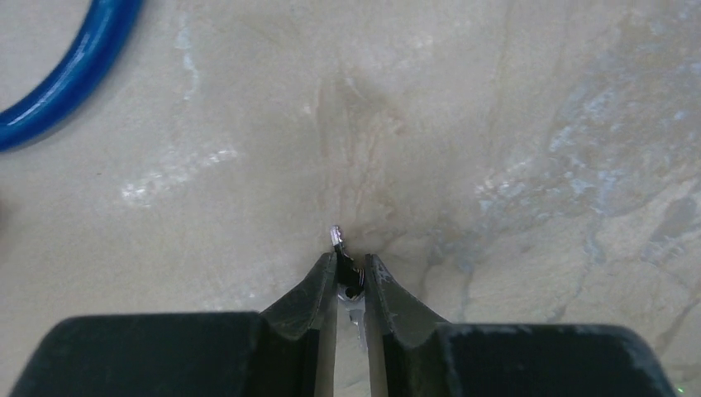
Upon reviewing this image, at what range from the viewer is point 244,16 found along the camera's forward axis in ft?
0.422

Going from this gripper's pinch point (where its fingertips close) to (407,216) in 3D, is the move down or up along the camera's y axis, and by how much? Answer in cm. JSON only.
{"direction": "up", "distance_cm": 2.1}

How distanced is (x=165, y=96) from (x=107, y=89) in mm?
22

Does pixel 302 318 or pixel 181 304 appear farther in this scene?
pixel 181 304

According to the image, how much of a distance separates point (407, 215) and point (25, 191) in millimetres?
155

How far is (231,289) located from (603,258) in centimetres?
16.1

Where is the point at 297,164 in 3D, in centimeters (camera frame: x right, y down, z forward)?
(-2.4, -1.5, 14.2)

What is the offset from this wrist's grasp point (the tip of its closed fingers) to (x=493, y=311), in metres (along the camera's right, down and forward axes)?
(0.062, 0.022, 0.010)

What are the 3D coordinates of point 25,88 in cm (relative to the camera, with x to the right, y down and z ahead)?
(-12.5, -4.3, 13.4)

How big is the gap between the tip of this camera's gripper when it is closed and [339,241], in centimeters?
1.2

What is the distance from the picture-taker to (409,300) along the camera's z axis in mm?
93

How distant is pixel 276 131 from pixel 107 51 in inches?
2.53

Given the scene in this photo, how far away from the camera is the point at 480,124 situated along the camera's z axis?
5.47 inches

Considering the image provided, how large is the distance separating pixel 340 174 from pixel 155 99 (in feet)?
0.247

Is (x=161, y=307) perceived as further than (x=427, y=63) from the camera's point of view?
Yes

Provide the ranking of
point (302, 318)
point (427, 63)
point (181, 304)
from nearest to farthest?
point (302, 318) < point (427, 63) < point (181, 304)

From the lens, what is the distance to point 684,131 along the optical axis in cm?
14.0

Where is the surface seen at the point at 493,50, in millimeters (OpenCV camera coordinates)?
(51, -57, 132)

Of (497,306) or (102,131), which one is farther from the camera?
(497,306)

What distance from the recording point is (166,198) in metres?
0.144

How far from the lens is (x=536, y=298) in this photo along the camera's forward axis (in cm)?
15.7

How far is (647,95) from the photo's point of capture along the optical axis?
137mm

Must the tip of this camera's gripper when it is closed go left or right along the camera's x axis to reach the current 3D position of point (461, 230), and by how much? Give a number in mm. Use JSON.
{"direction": "right", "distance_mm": 45}

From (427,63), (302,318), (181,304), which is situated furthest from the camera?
(181,304)

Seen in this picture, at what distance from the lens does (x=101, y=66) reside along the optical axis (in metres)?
0.127

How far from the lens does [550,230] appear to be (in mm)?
150

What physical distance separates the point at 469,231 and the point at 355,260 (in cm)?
4.9
